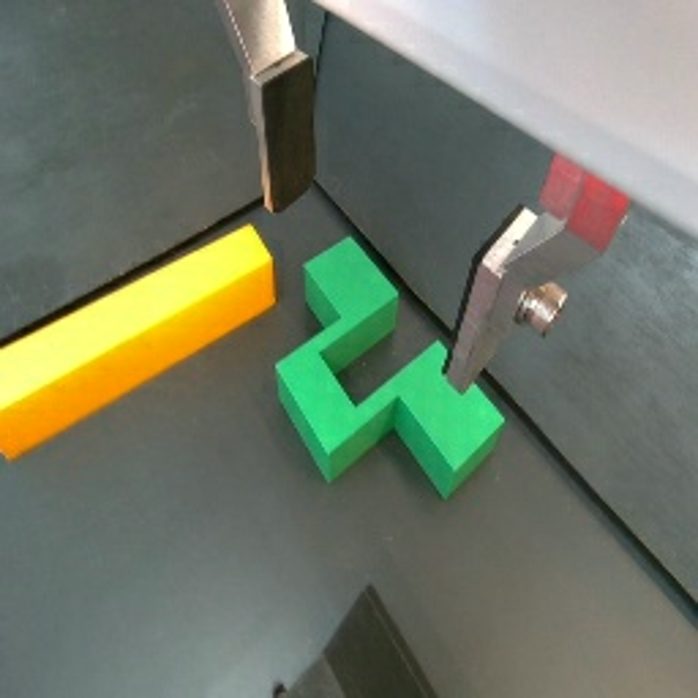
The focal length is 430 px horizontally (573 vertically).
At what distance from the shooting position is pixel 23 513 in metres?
0.26

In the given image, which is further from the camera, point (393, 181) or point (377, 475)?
point (393, 181)

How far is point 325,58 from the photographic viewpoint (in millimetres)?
416

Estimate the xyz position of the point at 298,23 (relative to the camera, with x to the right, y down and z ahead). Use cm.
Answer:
(-4.2, -24.4, 41.8)

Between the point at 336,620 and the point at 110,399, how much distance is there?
19.2cm

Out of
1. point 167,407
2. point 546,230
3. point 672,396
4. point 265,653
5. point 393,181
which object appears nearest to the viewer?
point 546,230

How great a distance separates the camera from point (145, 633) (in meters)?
0.23

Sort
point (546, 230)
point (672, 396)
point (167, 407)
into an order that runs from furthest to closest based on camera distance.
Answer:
point (167, 407) → point (672, 396) → point (546, 230)

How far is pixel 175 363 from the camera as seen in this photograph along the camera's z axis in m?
0.32

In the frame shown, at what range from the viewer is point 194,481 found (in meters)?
0.27

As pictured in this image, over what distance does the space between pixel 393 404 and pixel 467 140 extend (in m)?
0.17

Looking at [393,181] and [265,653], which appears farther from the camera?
[393,181]

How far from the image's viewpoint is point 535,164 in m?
0.29

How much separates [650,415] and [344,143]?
0.952 feet

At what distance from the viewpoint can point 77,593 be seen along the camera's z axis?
238 millimetres

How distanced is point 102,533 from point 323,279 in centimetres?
19.0

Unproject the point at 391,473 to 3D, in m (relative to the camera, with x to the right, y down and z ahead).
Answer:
(0.033, 0.059, 0.278)

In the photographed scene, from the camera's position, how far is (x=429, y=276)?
339 mm

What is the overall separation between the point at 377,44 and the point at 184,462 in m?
0.31

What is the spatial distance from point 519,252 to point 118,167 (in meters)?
0.34

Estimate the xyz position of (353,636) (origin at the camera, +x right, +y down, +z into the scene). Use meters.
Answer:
(0.006, 0.105, 0.209)

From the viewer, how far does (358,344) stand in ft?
1.02
